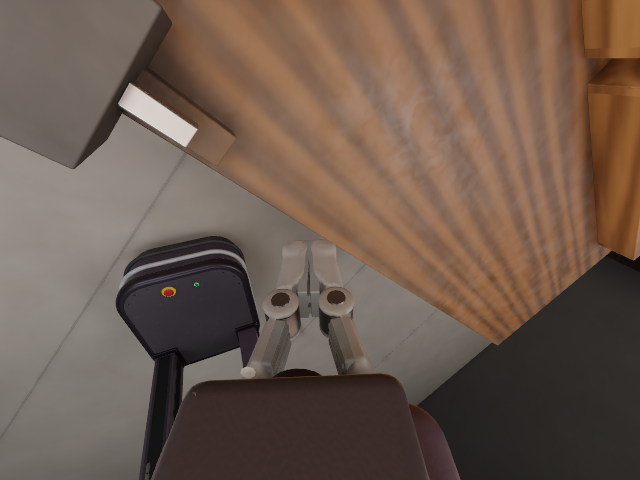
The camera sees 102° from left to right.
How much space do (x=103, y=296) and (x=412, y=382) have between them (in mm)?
3384

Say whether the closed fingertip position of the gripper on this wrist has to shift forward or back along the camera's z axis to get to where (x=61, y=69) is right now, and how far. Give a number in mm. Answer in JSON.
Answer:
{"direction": "forward", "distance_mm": 30}

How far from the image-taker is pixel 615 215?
652 millimetres

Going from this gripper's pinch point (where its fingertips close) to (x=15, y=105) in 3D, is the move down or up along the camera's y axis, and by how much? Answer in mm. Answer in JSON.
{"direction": "up", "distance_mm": 90}

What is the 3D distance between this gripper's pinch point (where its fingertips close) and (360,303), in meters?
1.913

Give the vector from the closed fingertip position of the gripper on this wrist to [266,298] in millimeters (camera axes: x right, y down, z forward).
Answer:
(-15, 9, -26)

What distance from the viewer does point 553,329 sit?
3211mm

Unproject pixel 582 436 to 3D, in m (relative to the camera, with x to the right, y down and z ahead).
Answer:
(2.751, 2.059, 2.721)

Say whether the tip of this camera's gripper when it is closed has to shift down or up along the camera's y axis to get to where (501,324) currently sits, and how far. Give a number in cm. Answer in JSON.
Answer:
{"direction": "down", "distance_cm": 28.3}

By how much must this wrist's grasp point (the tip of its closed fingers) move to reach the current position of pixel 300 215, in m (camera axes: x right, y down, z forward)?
(-0.023, -0.047, 0.244)

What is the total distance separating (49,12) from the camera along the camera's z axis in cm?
13.7

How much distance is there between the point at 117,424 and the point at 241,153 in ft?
7.422

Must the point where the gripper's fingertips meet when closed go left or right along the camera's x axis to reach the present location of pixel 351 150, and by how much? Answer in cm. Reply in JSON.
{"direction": "right", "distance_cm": 4.6}

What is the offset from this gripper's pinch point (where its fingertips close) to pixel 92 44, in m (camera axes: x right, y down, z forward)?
(-0.126, -0.124, 0.030)

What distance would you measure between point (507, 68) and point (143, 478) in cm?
133.3

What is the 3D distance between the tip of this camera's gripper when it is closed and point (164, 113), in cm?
17.2

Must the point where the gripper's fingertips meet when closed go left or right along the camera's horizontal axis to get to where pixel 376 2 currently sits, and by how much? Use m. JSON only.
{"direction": "right", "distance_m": 0.061}

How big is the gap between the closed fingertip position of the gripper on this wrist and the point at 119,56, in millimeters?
172

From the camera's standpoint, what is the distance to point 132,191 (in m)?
1.000

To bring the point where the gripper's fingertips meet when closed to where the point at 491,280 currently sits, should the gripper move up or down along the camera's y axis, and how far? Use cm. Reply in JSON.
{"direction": "down", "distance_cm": 9.6}
